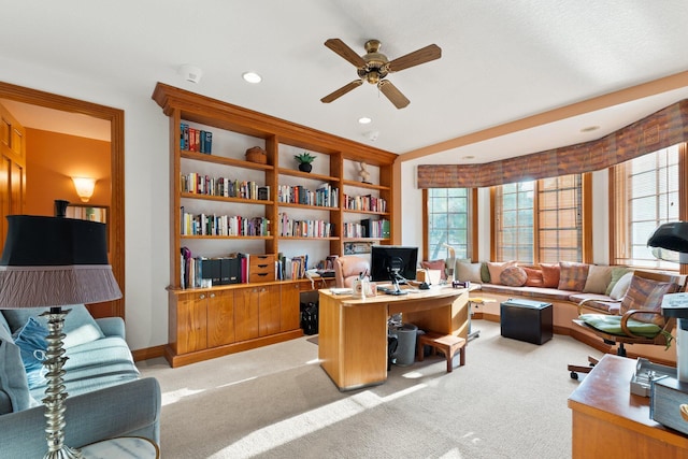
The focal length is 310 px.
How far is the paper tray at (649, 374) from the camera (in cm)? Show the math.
Edge pixels: (635, 365), (676, 377)
True size: about 18.6 cm
Size in the image = sqrt((676 - 635)^2 + (377 - 365)^2) = 43 px
Distance = focal length * true size / size in the image = 310 * 18.6 / 43 = 134.1 cm
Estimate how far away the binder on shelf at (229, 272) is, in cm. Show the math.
Edge pixels: (230, 257), (230, 284)
True size: about 29.4 cm
Size in the image = 284 - 257 = 27 px
Distance = focal length * true size / size in the image = 310 * 29.4 / 27 = 337.6 cm
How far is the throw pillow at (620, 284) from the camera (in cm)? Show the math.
Edge pixels: (629, 271), (616, 300)
True size: about 37.2 cm
Size in the image = sqrt((629 - 616)^2 + (300 - 271)^2) = 32 px
Distance = focal length * true size / size in the image = 310 * 37.2 / 32 = 360.4 cm
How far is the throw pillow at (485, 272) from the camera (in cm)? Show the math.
Edge pixels: (484, 262), (486, 283)
True size: about 36.1 cm
Size in the image = sqrt((486 - 484)^2 + (283 - 262)^2) = 21 px
Distance = focal length * true size / size in the image = 310 * 36.1 / 21 = 532.9 cm
